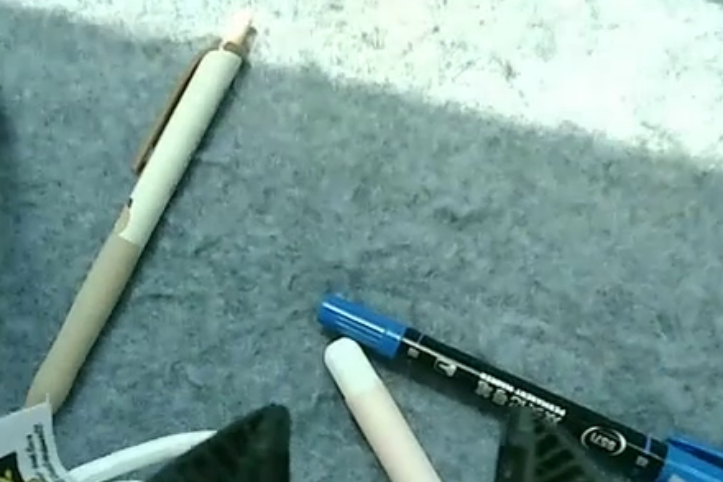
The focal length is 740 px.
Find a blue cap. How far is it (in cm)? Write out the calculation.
Position in the image: (342, 316)
Opposite edges: (319, 306), (400, 343)
Size in pixels = sqrt((400 - 319)**2 + (343 - 306)**2) = 89 px
True size ~ 2.5 cm
Distance from the camera = focal length * true size / size in pixels = 740 * 2.5 / 89 = 20.8 cm
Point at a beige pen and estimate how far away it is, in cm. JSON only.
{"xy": [166, 152], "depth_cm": 22.3}
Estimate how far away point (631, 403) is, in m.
0.202
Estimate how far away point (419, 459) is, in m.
0.201
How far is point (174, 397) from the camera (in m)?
0.224
